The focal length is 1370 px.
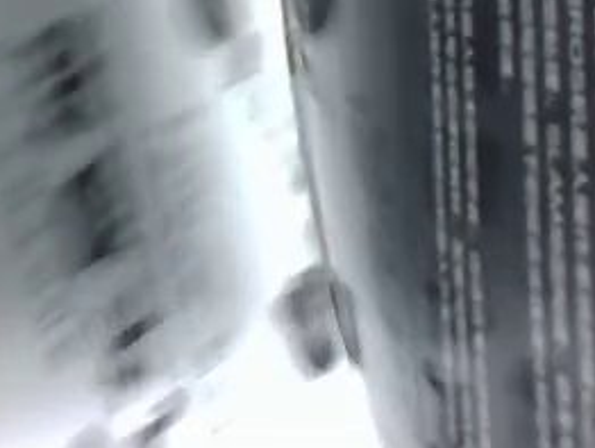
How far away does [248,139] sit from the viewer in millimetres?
318

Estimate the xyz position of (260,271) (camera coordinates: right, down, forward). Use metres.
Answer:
(-0.009, 0.011, 0.317)

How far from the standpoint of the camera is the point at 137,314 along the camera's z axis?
27.2cm

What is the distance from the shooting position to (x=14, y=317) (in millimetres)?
240

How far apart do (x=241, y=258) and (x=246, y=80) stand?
0.043 m

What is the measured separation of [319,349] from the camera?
1.114ft

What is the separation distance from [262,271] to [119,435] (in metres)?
0.067

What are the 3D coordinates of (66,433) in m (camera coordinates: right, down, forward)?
(-0.042, 0.038, 0.250)

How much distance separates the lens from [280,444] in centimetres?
31.9

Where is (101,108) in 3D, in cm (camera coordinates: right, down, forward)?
(-3.9, -2.3, 26.7)

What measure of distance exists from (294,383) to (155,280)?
0.061 meters

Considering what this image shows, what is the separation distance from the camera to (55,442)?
24.7 centimetres

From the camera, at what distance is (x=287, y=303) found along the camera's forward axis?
326 mm

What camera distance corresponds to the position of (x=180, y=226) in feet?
0.946

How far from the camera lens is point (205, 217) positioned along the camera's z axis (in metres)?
0.298

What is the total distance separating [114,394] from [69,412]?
0.047 ft
